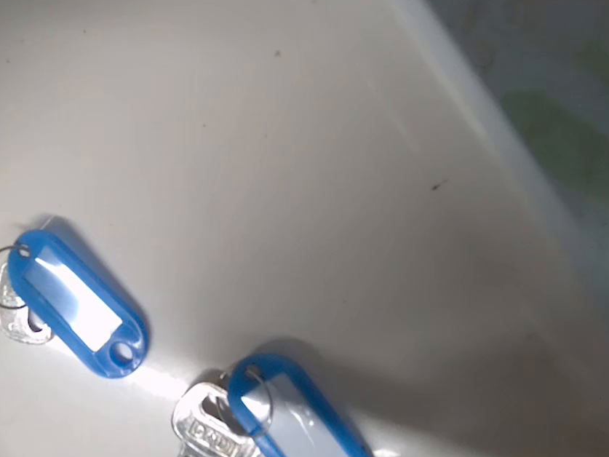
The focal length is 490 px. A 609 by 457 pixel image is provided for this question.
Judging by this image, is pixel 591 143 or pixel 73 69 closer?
pixel 73 69

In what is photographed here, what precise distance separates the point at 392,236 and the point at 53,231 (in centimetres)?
9.0

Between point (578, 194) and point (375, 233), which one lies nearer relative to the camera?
point (375, 233)

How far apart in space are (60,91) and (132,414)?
0.089 m

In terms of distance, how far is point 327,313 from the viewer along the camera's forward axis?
0.129m

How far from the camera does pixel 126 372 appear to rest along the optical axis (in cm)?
13.0

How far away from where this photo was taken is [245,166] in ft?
0.412

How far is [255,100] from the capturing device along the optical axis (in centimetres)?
12.4

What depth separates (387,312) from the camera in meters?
0.129

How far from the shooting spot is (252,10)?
4.77 inches

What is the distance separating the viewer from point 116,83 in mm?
124

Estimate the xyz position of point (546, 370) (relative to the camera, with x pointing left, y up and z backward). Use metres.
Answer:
(-0.051, -0.030, -0.129)

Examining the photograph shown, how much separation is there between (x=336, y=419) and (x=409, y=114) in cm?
7.1

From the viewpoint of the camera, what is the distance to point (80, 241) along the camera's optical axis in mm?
129

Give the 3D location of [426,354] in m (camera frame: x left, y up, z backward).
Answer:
(-0.027, -0.029, -0.130)

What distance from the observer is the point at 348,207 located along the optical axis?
126 mm

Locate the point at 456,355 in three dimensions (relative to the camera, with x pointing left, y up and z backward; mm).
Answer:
(-34, -28, -129)

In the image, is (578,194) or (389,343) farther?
(578,194)

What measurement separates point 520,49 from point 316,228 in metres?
0.105

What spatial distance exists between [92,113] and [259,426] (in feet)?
0.297

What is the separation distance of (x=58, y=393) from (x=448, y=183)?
0.391 ft
